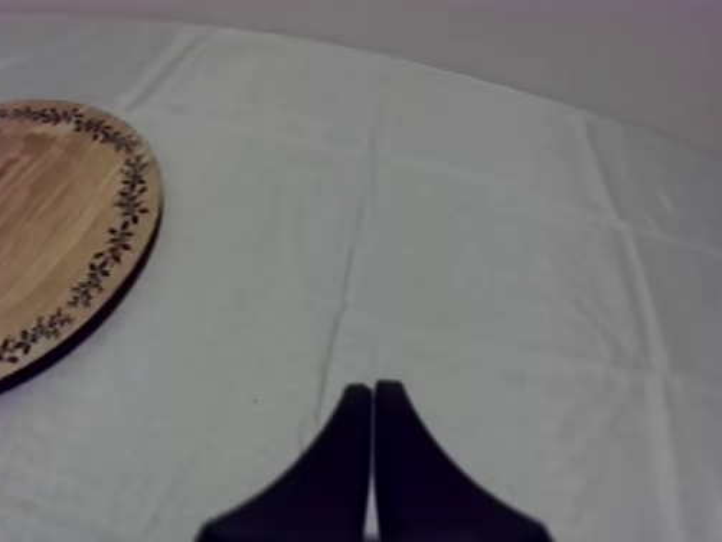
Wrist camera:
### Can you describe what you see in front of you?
I see a pale cloth with fold creases, part of a round wooden board with a dark leafy border at the left, and the dark tips of my gripper at the bottom.

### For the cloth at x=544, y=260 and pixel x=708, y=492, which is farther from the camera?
cloth at x=544, y=260

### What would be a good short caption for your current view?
A gripper faces a creased pale cloth with a decorated round wooden board at its edge.

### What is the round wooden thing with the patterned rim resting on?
It is resting on a pale, creased cloth.

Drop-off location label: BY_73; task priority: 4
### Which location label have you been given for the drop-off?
The drop-off location label is BY_73.

